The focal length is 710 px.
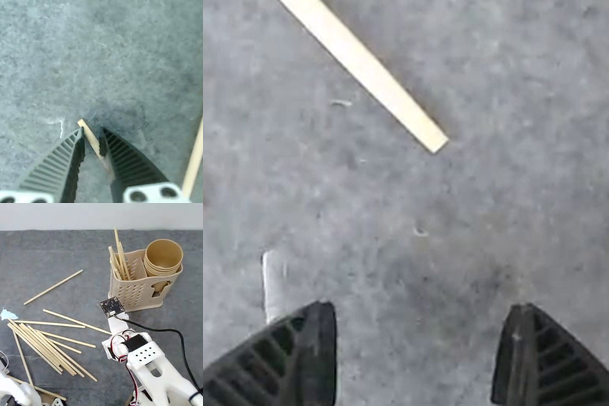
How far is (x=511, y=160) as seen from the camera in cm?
14.9

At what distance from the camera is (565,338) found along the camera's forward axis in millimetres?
119

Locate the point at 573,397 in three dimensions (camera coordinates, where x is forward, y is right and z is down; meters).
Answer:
(0.106, 0.025, 0.028)

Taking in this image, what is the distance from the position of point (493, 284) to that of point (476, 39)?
2.01 inches

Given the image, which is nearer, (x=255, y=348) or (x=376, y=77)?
(x=255, y=348)

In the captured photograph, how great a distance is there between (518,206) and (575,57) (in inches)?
1.27

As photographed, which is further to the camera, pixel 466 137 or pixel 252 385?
pixel 466 137

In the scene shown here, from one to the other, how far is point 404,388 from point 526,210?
4.7 cm

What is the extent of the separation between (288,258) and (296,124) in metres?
0.029

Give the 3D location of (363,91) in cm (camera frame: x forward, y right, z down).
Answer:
(14.7, -0.9, -2.3)

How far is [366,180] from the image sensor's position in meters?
0.150

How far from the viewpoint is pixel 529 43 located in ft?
0.480

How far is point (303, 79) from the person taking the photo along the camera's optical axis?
14.7cm

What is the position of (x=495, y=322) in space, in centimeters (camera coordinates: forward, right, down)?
(15.3, 1.9, 2.5)

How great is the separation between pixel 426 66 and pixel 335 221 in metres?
0.038

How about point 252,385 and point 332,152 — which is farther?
point 332,152

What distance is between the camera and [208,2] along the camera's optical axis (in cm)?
14.5

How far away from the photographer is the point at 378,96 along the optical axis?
14.5cm

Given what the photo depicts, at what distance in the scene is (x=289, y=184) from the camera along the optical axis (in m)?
0.150

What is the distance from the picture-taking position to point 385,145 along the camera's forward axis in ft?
0.488

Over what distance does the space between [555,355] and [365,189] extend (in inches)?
2.13
